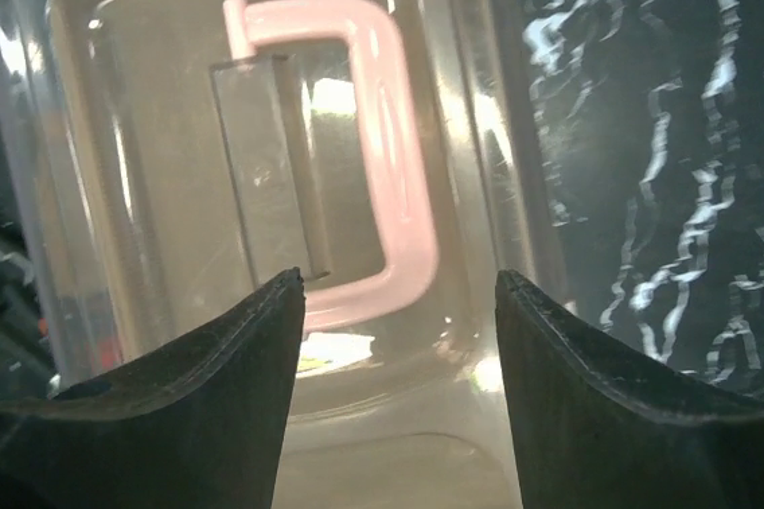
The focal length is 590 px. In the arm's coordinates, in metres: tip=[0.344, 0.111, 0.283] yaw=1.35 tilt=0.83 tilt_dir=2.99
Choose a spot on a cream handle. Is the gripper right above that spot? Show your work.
Cream handle: at (406, 212)
Going straight down, the gripper lands at: (407, 252)
Gap right in the image ≈ 0.000 m
Gap up in the image ≈ 0.014 m
Image right, in the arm's axes = (cos(yaw), sin(yaw)) = (cos(1.35), sin(1.35)) = (0.219, 0.976)
Image up, in the arm's axes = (-sin(yaw), cos(yaw)) = (-0.976, 0.219)
Move = gap right × image right + gap up × image up = 0.000 × (0.219, 0.976) + 0.014 × (-0.976, 0.219) = (-0.014, 0.003) m
Goal = tip + move = (0.344, 0.111) + (-0.014, 0.003) = (0.330, 0.114) m
Distance to move = √((-0.014)² + 0.003²) = 0.014 m
Lined up (within 0.02 m)? 0.014 < 0.02, so yes
